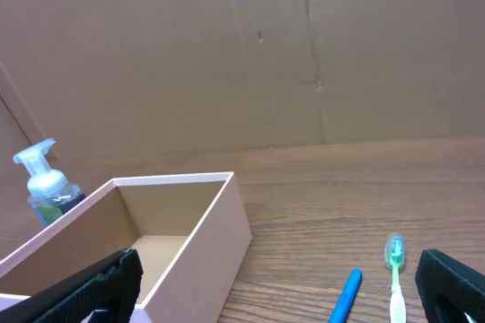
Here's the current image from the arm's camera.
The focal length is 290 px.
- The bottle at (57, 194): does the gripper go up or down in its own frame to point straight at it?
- down
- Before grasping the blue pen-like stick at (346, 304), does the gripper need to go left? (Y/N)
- N
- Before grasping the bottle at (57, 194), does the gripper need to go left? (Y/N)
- Y
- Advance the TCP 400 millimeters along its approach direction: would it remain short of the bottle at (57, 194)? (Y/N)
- N
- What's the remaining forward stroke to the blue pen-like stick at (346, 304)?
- 4.6 inches
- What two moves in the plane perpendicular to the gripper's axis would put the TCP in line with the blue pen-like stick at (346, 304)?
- right by 2.6 inches and down by 6.4 inches
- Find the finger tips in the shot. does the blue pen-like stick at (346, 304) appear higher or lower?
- lower
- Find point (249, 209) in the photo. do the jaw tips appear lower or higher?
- lower
